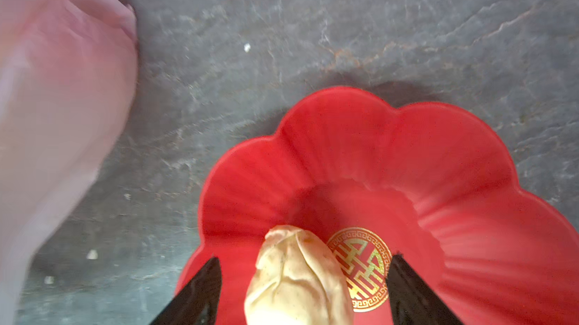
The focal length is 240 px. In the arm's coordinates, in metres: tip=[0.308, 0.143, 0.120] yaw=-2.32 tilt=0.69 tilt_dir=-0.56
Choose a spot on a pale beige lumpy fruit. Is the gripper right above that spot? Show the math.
Pale beige lumpy fruit: at (297, 290)
Going straight down, the gripper lands at: (315, 238)
Offset right in the image ≈ -0.009 m
Offset up in the image ≈ -0.024 m
Image right, in the arm's axes = (cos(yaw), sin(yaw)) = (cos(-2.32), sin(-2.32)) = (-0.681, -0.732)
Image up, in the arm's axes = (-sin(yaw), cos(yaw)) = (0.732, -0.681)
Move = offset right · image right + offset up · image up = -0.009 · (-0.681, -0.732) + (-0.024) · (0.732, -0.681) = (-0.011, 0.023) m
Target = tip + move = (0.308, 0.143) + (-0.011, 0.023) = (0.297, 0.166) m
Distance to move = √((-0.011)² + 0.023²) = 0.025 m
Lined up (within 0.02 m)? 0.025 ≥ 0.02, so no
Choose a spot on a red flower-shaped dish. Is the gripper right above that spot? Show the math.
Red flower-shaped dish: at (479, 210)
Going straight down, the gripper lands at: (315, 238)
Offset right in the image ≈ 0.115 m
Offset up in the image ≈ 0.016 m
Image right, in the arm's axes = (cos(yaw), sin(yaw)) = (cos(-2.32), sin(-2.32)) = (-0.681, -0.732)
Image up, in the arm's axes = (-sin(yaw), cos(yaw)) = (0.732, -0.681)
Move = offset right · image right + offset up · image up = 0.115 · (-0.681, -0.732) + 0.016 · (0.732, -0.681) = (-0.067, -0.095) m
Target = tip + move = (0.308, 0.143) + (-0.067, -0.095) = (0.241, 0.048) m
Distance to move = √((-0.067)² + (-0.095)²) = 0.116 m
Lined up (within 0.02 m)? 0.116 ≥ 0.02, so no
